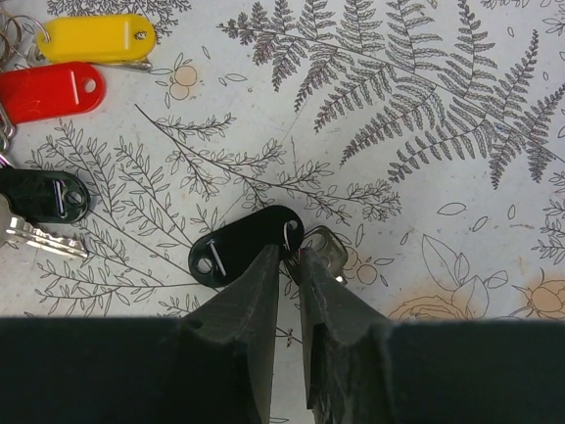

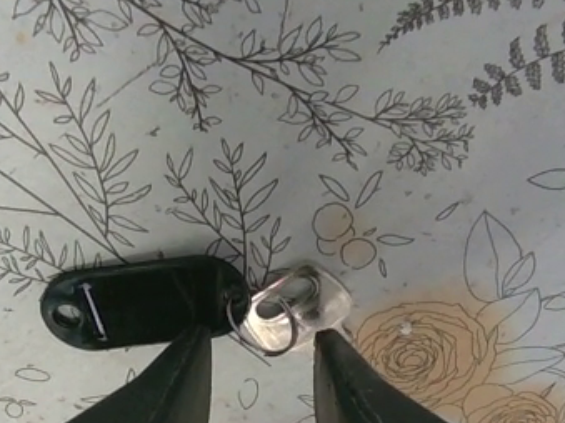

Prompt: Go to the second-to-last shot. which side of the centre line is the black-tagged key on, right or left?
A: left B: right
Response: A: left

